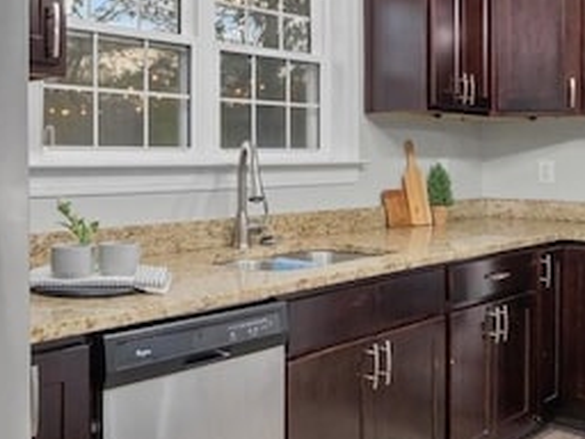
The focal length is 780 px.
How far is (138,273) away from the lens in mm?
2056

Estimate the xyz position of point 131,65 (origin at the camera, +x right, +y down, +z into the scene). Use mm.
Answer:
(-584, -559, 2734)

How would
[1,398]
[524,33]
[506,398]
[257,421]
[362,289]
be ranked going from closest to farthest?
[1,398] < [257,421] < [362,289] < [506,398] < [524,33]

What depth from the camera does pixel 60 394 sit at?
158 cm

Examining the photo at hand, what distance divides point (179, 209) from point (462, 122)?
2.25 metres

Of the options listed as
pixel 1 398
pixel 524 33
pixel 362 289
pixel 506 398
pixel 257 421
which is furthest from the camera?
pixel 524 33

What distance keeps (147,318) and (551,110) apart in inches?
115

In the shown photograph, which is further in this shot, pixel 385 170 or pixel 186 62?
pixel 385 170

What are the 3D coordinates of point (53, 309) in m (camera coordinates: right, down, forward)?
(-0.52, 0.20, 1.65)

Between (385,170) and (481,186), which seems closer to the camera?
(385,170)

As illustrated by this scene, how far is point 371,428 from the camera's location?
102 inches

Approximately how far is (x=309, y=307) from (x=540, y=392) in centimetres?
185

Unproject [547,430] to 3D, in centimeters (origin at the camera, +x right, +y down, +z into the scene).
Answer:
(113, 96, 389)

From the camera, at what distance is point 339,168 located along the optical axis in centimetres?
368

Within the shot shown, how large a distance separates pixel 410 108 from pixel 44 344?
8.19 feet

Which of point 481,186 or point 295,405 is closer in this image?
point 295,405

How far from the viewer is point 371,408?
8.51ft

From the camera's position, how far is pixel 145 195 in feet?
8.86

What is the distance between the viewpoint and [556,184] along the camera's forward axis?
180 inches

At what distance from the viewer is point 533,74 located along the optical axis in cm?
410

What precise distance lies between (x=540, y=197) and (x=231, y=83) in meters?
2.18

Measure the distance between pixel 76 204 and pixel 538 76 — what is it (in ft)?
8.52

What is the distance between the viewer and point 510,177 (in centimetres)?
472
